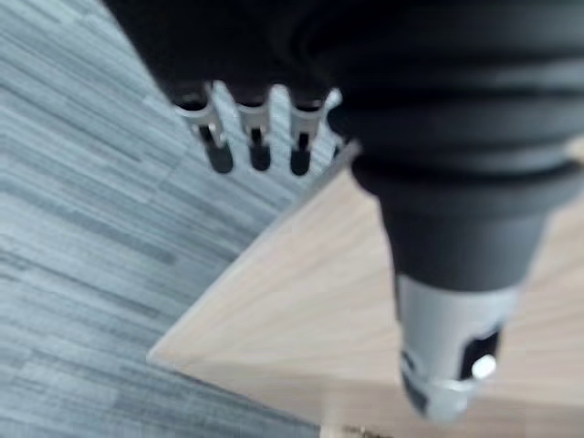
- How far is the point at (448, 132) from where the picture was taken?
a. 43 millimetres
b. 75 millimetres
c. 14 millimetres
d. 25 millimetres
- a
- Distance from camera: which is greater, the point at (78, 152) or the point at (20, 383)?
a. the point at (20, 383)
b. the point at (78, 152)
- b
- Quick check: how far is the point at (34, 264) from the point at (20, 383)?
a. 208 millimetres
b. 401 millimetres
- a
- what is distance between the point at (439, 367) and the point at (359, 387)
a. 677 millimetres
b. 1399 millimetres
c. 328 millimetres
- c
